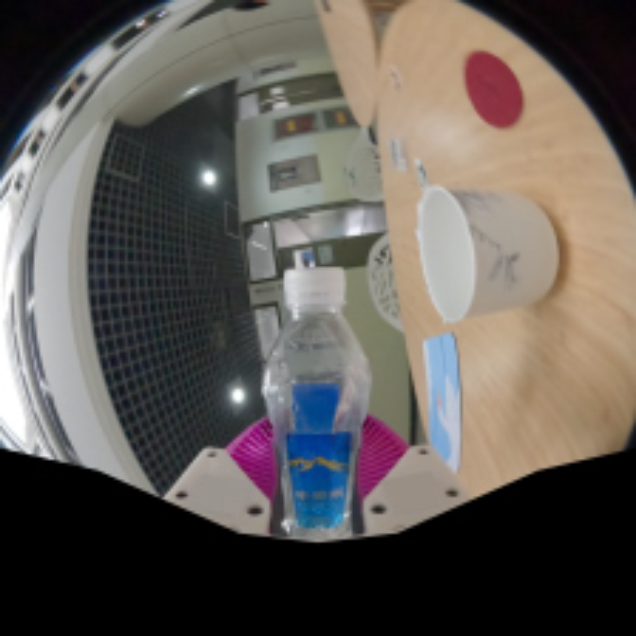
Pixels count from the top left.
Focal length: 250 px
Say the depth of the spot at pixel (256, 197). ~429.6 centimeters
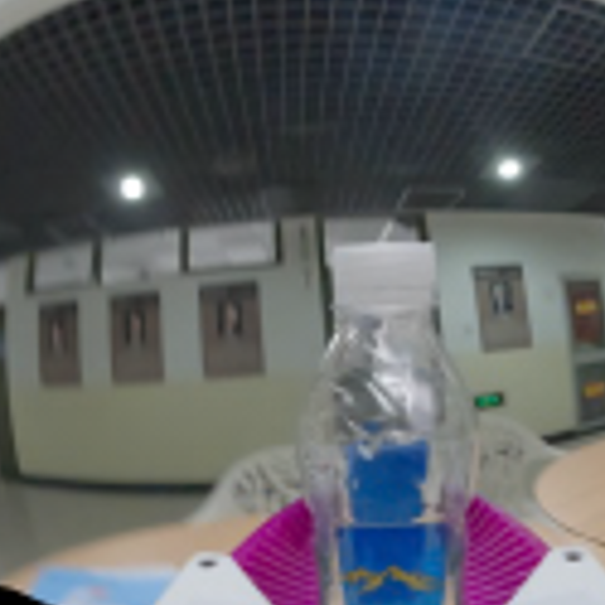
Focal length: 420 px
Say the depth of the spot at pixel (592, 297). ~454.8 centimeters
